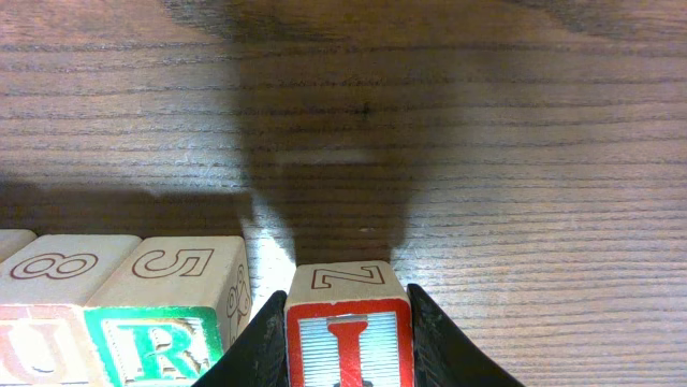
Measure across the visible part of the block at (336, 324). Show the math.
Actual size ≈ 2.9 cm
Opposite edges: (287, 326), (411, 323)
Apparent size = √((411 - 287)² + (326 - 323)²) = 124 px
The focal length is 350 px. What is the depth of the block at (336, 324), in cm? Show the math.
Depth = focal length × actual size / apparent size = 350 × 2.9 / 124 = 8.2 cm
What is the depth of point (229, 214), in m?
0.102
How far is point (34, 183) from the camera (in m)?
0.096
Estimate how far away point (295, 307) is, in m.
0.081
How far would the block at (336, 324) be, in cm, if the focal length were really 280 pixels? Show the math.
Depth = focal length × actual size / apparent size = 280 × 2.9 / 124 = 6.5 cm
